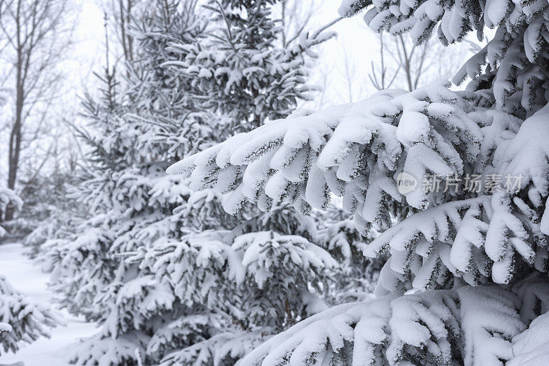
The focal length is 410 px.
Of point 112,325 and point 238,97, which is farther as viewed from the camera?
point 112,325

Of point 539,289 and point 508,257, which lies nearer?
point 508,257

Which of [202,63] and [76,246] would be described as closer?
[202,63]

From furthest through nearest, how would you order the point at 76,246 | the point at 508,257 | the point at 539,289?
the point at 76,246 > the point at 539,289 > the point at 508,257

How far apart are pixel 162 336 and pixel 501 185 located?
5409 mm

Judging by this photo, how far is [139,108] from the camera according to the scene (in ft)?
25.6

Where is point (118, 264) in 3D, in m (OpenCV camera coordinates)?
(-2.50, 1.31, 6.57)

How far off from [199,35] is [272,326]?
474 cm

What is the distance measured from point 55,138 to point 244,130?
20046 mm

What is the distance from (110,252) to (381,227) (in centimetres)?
513

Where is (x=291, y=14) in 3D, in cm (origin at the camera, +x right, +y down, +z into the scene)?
(61, -581, 1417)

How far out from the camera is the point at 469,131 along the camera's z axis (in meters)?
1.40

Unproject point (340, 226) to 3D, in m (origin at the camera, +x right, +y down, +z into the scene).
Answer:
(0.75, 0.50, 4.66)

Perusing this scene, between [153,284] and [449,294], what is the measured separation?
4.78 metres

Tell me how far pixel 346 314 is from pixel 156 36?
18.8 ft

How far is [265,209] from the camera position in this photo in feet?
5.59

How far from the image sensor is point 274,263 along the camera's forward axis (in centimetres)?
375

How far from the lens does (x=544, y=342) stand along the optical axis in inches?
47.7

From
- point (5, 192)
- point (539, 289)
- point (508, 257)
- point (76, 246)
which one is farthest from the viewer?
point (76, 246)

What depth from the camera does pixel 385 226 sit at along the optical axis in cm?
192

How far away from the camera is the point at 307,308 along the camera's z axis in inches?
181

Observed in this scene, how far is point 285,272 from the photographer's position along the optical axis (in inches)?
163

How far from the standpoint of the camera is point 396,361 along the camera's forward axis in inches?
55.5
